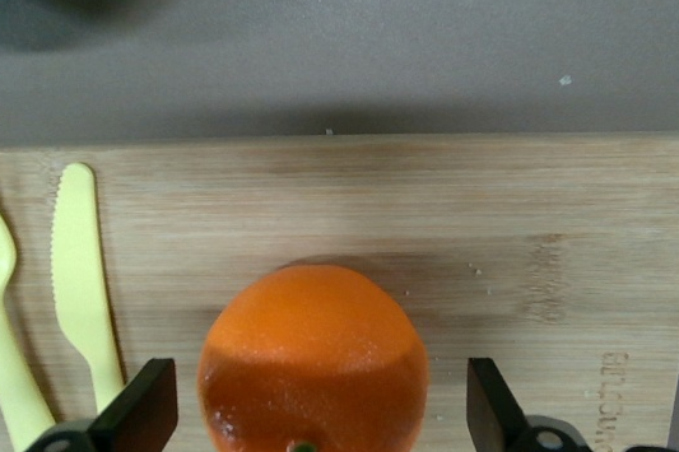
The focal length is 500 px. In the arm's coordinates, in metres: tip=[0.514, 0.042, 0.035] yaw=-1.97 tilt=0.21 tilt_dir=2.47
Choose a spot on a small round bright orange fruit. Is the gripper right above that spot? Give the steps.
Small round bright orange fruit: pixel (311, 367)
Spot straight below the gripper: (323, 368)
Gap right in the image ≈ 0.000 m
Gap up in the image ≈ 0.015 m
Image right, in the arm's axes = (cos(yaw), sin(yaw)) = (cos(-1.97), sin(-1.97)) = (-0.389, -0.921)
Image up, in the arm's axes = (-sin(yaw), cos(yaw)) = (0.921, -0.389)
Move = gap right × image right + gap up × image up = 0.000 × (-0.389, -0.921) + 0.015 × (0.921, -0.389) = (0.014, -0.006) m
Goal = tip + move = (0.514, 0.042) + (0.014, -0.006) = (0.528, 0.036) m
Length of the move = √(0.014² + (-0.006)²) = 0.015 m
Lined up (within 0.02 m)? 0.015 < 0.02, so yes
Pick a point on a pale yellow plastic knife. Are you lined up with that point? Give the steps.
Pale yellow plastic knife: pixel (83, 279)
Spot straight below the gripper: (323, 368)
Gap right in the image ≈ -0.095 m
Gap up in the image ≈ 0.019 m
Image right, in the arm's axes = (cos(yaw), sin(yaw)) = (cos(-1.97), sin(-1.97)) = (-0.389, -0.921)
Image up, in the arm's axes = (-sin(yaw), cos(yaw)) = (0.921, -0.389)
Move = gap right × image right + gap up × image up = -0.095 × (-0.389, -0.921) + 0.019 × (0.921, -0.389) = (0.054, 0.080) m
Goal = tip + move = (0.514, 0.042) + (0.054, 0.080) = (0.568, 0.122) m
Length of the move = √(0.054² + 0.080²) = 0.097 m
Lined up (within 0.02 m)? 0.097 ≥ 0.02, so no
